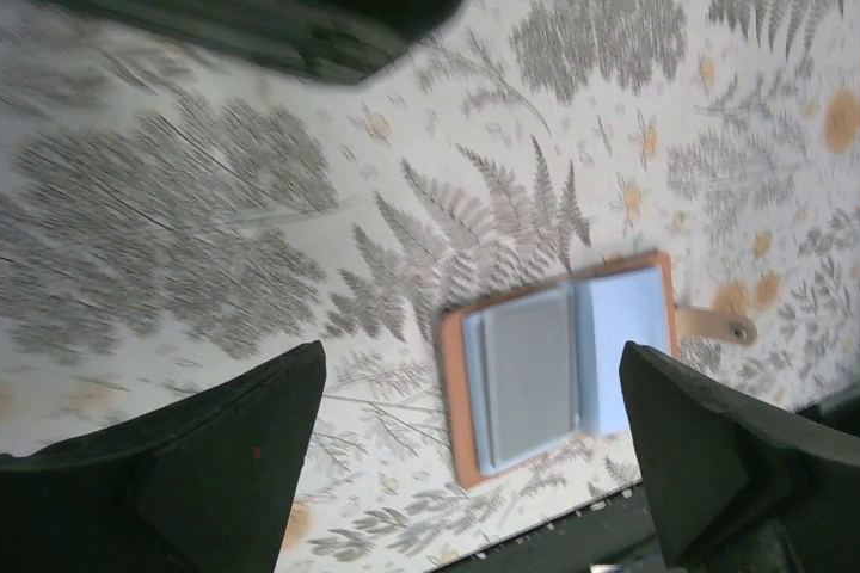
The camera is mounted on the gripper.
Operator: If a vertical line is drawn on the image halfway between the snap located at x=717, y=324 and the grey card located at x=529, y=376, is the grey card located at x=529, y=376 to its right or left?
Robot: Left
Operator: Relative to the snap located at x=717, y=324, is steering to the right a move toward or away from it?
Robot: Toward
